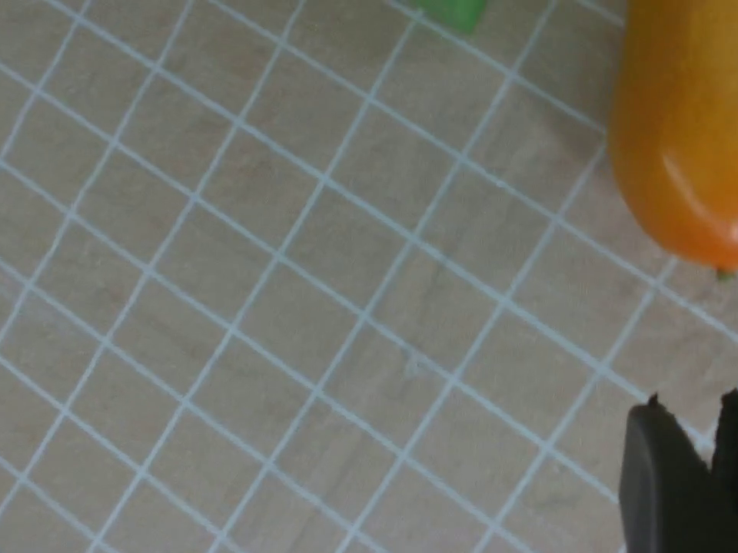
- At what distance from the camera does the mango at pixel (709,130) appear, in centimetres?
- About 22.4 centimetres from the camera.
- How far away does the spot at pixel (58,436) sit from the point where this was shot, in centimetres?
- Its depth is about 33.9 centimetres.
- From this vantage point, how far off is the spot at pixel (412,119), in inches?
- It's about 12.0 inches away.
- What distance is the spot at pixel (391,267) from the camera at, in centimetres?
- 30.6 centimetres.
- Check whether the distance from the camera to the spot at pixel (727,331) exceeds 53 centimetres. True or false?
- False.
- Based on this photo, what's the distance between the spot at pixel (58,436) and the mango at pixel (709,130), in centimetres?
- My estimate is 30.8 centimetres.
